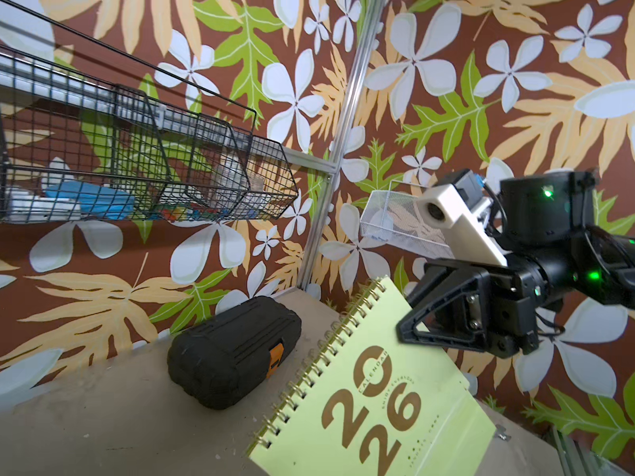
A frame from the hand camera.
Prompt: From this vantage point, how far off is the spot at [251, 56]? Answer in cm. A rough figure will do. Don't use digits.
Response: forty-eight centimetres

Prompt: The spot at [528, 404] to the spot at [249, 149], how far? Answer in cm. A rough figure will do. Don't use digits.
Response: seventy-nine centimetres

Prompt: How far off is the spot at [196, 384] from whoever took this picture? Answer in cm. A rough figure will do. Don't use digits.
Response: forty-two centimetres

Prompt: Find the depth of the spot at [574, 134]. Answer in cm. A rough figure will do. Don't use digits.
Response: fifty centimetres

Prompt: Work out how far the spot at [251, 56] is from the spot at [574, 134]. Answer in cm. A rough figure will do. Don't use digits.
Response: sixty-four centimetres

